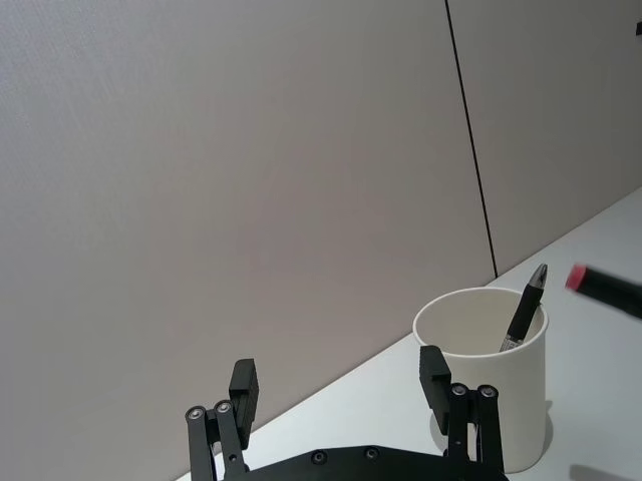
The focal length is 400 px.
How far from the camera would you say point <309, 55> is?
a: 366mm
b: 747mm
a
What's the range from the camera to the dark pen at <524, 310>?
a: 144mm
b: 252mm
b
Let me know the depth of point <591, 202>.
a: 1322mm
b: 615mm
b
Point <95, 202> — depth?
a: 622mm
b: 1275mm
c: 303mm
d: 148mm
c
